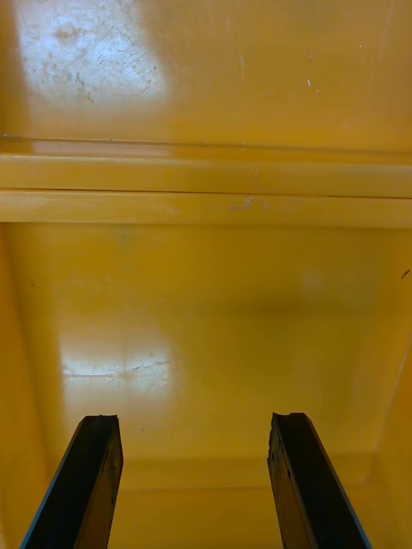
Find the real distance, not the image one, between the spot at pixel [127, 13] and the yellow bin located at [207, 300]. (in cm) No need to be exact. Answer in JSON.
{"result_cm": 18}
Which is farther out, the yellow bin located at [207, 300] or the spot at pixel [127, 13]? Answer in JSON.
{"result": "yellow bin located at [207, 300]"}
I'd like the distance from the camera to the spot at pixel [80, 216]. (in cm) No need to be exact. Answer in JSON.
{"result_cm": 16}
